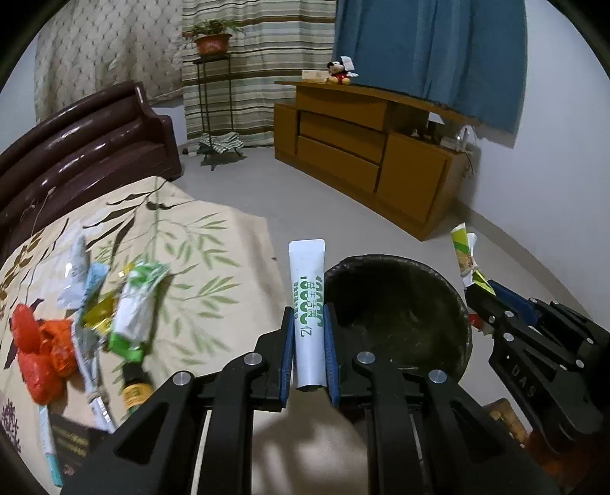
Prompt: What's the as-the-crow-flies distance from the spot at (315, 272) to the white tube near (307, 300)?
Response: 2.1 cm

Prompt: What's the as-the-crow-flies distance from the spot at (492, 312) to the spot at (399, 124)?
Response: 116.7 cm

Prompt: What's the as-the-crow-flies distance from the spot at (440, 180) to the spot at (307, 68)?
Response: 153.0 cm

